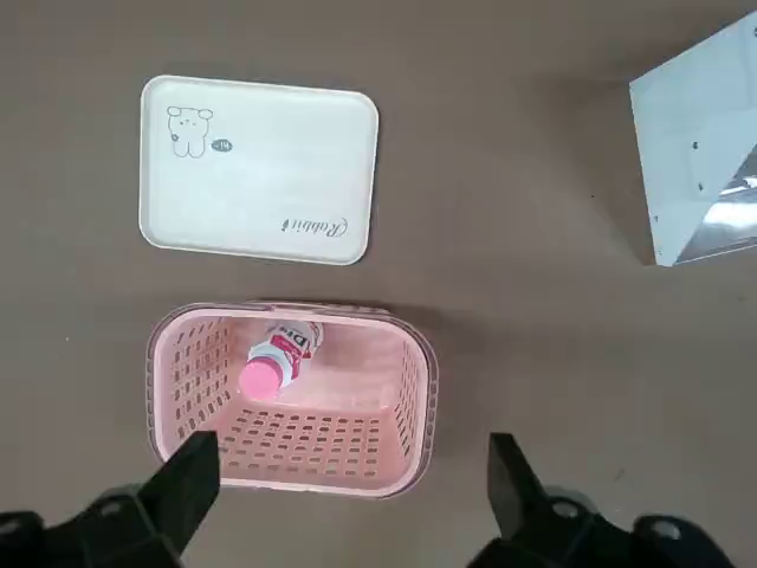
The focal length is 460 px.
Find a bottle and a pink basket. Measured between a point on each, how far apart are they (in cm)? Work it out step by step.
Bottle: at (290, 342), depth ≈ 49.7 cm
Pink basket: at (348, 431), depth ≈ 61.3 cm
Gap across the image ≈ 14.3 cm
Depth gap = 61.3 − 49.7 = 11.6 cm
Total distance = √(gap across the image² + depth gap²) = √(14.3² + 11.6²) = 18.4 cm
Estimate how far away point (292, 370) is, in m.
0.471
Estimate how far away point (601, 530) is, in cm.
9.4
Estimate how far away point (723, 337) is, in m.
0.621
